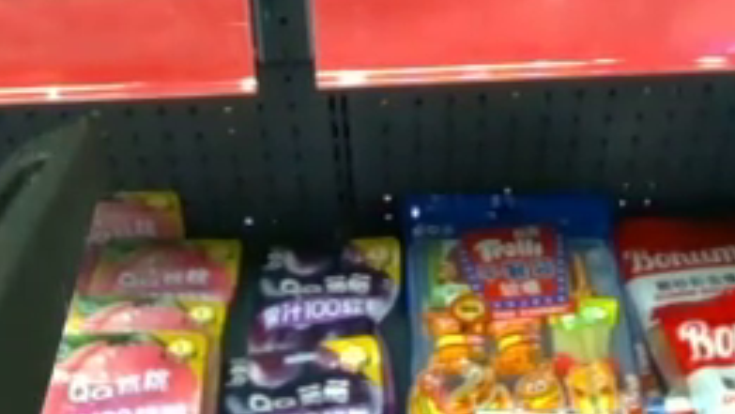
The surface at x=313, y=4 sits 28cm from the camera.
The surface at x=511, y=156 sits 72cm from the camera.
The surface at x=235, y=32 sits 28cm from the camera.
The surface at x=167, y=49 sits 28cm from the camera.
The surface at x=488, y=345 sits 63cm from the camera.
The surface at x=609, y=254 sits 69cm from the camera.
